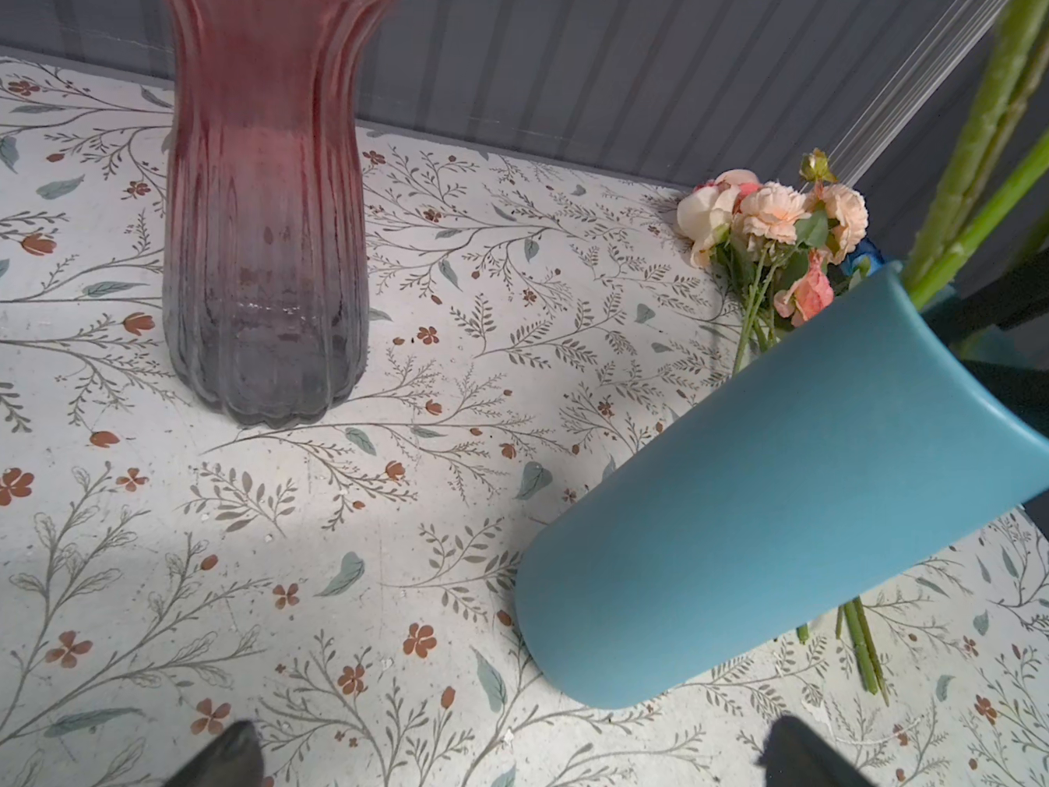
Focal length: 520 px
1. After a top-bottom mirror of this image, would the blue vase located at x=852, y=456 sit in the left or right half?
Right.
2. Cropping away the upper part of the picture bit by bit, which of the blue vase located at x=852, y=456 or the cream rose located at x=842, y=199 is the last to remain?
The blue vase.
3. A robot reported the blue vase located at x=852, y=456 as the more distant object compared with the cream rose located at x=842, y=199. Was that report accurate?
No.
